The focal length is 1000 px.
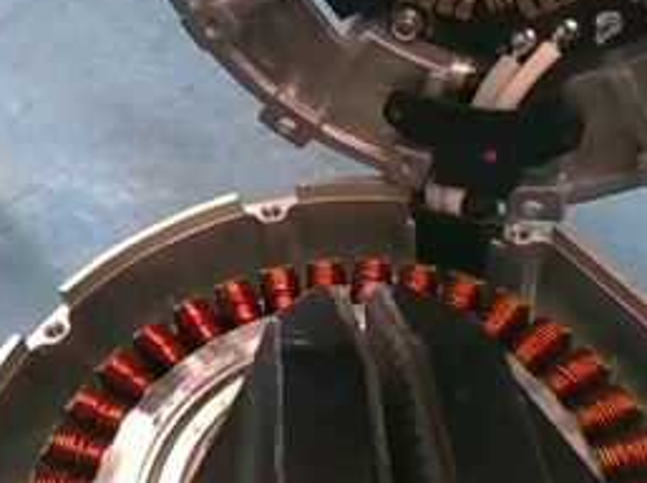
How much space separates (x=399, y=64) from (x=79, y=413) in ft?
0.202

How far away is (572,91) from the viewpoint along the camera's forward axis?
11.7cm

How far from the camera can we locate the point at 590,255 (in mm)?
127

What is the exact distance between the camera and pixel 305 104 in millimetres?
128

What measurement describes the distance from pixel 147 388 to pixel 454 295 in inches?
1.66

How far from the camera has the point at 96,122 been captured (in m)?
0.203

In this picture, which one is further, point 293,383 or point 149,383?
point 149,383

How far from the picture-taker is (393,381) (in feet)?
0.263

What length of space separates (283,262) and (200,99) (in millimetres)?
75

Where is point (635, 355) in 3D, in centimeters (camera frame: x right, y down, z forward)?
(3.7, 1.3, 12.2)

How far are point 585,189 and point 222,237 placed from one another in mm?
48

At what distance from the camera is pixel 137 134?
0.656 feet

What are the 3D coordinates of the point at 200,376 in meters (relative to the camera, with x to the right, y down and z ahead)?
(-0.016, 0.018, 0.132)

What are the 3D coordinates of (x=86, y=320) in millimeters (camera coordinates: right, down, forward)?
(-32, 11, 134)

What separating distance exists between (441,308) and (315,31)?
0.049m

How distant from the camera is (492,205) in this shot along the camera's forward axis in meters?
0.124

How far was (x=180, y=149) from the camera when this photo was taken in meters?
0.196

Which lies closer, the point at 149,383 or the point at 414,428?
the point at 414,428

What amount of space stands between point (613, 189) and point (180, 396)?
60 mm

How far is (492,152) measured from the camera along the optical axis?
120 millimetres
